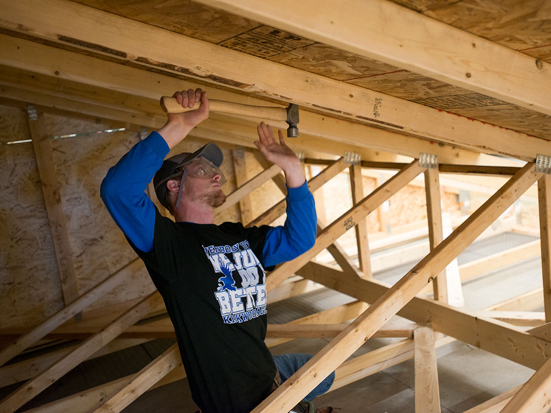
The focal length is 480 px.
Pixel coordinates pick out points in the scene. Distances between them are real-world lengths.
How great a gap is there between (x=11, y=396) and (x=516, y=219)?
644cm

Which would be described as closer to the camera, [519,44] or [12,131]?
[519,44]

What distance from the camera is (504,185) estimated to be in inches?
92.7

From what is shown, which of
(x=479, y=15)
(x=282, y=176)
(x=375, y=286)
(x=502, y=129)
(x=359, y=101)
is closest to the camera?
(x=479, y=15)

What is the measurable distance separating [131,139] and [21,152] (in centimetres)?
89

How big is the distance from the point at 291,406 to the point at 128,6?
1.37 m

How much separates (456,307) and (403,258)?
2.43 metres

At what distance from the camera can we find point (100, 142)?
4.19 meters

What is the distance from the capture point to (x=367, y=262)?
3719 millimetres

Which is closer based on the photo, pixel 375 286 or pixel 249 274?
pixel 249 274

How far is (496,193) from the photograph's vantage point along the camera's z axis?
2.28 m

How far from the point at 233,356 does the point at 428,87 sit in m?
1.25

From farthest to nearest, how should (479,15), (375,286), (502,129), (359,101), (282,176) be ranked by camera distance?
(282,176), (375,286), (502,129), (359,101), (479,15)

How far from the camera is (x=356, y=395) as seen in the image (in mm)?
2984

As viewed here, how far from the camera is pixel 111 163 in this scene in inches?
167

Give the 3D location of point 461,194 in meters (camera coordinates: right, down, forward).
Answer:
(2.62, -0.16, 6.71)

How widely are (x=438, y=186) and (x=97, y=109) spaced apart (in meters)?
2.48

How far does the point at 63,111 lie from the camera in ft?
12.8

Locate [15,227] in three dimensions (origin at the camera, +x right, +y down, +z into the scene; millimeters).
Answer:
(-2149, 176, 3949)

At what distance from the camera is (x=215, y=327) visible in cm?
180

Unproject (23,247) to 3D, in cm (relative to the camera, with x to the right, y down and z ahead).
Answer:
(-210, 34, 400)

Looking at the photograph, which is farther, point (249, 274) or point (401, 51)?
point (249, 274)

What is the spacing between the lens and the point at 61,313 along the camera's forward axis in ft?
10.1
